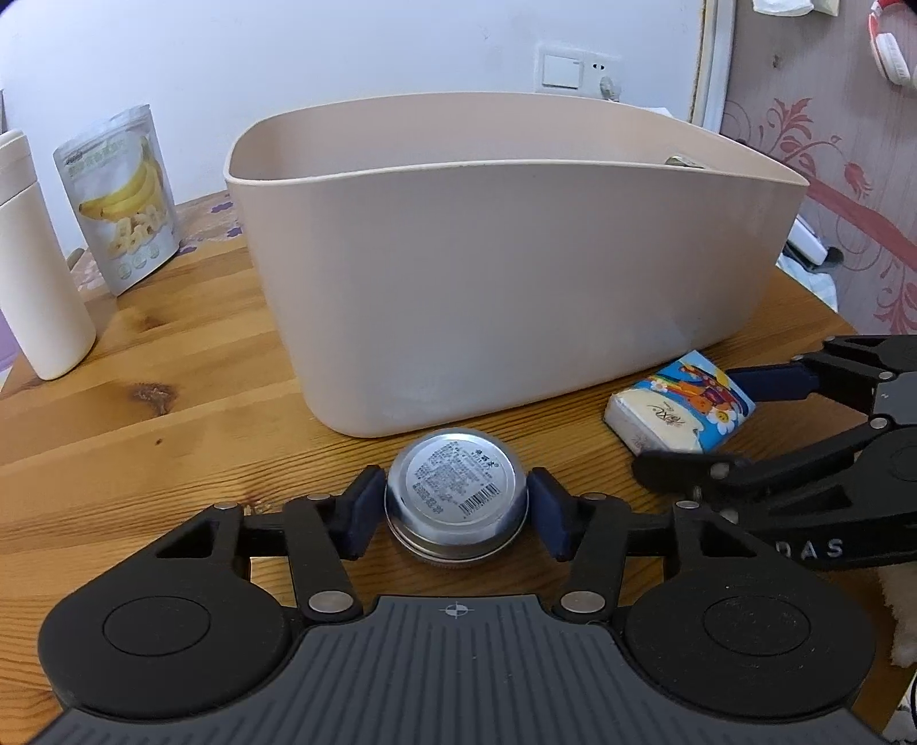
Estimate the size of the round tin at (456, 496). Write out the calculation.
True size: about 4.6 cm
Opposite edges: (386, 501), (526, 492)
Apparent size = sqrt((526 - 386)^2 + (501 - 492)^2) = 140 px
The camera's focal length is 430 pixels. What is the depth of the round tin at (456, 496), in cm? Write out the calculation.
Depth = focal length * true size / apparent size = 430 * 4.6 / 140 = 14.1 cm
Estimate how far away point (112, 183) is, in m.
0.245
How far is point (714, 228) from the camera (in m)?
0.136
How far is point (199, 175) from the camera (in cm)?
44.3
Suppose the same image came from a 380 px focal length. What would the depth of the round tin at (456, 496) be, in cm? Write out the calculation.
Depth = focal length * true size / apparent size = 380 * 4.6 / 140 = 12.5 cm
